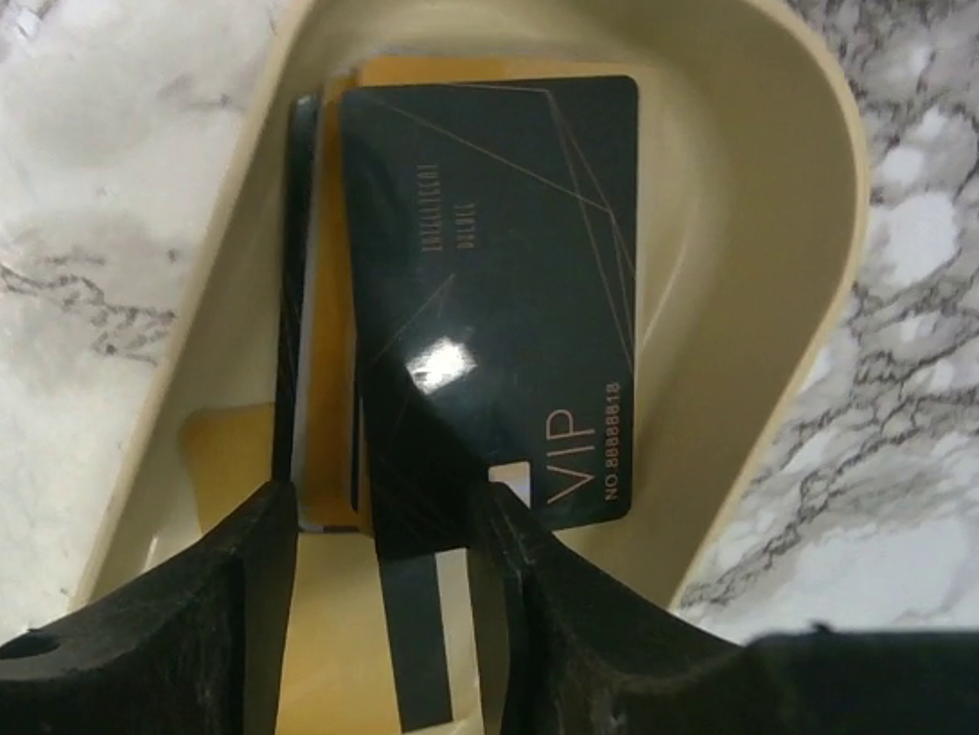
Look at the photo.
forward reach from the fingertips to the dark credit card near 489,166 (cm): 3.5
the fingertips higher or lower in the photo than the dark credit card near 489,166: lower
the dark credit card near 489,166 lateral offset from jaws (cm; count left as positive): -1.9
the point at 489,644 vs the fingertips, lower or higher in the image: lower
